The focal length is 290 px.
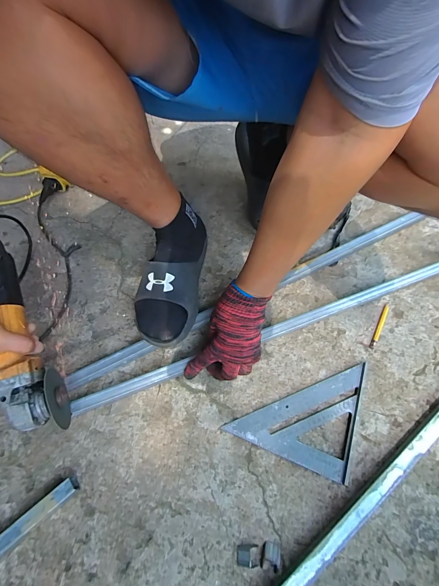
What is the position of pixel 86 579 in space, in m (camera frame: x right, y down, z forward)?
(-0.162, 0.348, 0.350)

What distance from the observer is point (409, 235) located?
23.85 inches

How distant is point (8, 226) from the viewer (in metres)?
0.638

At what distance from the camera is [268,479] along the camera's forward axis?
1.304ft

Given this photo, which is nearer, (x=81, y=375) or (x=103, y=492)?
(x=103, y=492)

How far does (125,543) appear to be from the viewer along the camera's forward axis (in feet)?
1.204

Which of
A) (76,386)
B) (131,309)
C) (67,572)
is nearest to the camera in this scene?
(67,572)

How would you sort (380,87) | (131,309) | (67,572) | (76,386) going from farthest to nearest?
1. (131,309)
2. (76,386)
3. (67,572)
4. (380,87)

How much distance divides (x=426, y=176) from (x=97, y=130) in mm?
301

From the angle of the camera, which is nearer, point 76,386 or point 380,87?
point 380,87

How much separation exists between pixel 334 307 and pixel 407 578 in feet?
1.170

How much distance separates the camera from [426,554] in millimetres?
352

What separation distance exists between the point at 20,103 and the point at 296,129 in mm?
230

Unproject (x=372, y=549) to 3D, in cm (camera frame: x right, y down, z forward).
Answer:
(19.0, 31.9, 35.7)

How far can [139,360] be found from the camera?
489mm

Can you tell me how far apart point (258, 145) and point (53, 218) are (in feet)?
1.568

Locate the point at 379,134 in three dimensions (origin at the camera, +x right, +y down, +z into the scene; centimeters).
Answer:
(12.8, -12.6, 22.9)

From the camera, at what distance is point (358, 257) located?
58.3cm

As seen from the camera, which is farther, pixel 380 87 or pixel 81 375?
pixel 81 375

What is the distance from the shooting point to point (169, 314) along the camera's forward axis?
464 mm

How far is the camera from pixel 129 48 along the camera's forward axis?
24.8 centimetres

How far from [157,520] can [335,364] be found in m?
0.343

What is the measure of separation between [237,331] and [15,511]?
1.257ft
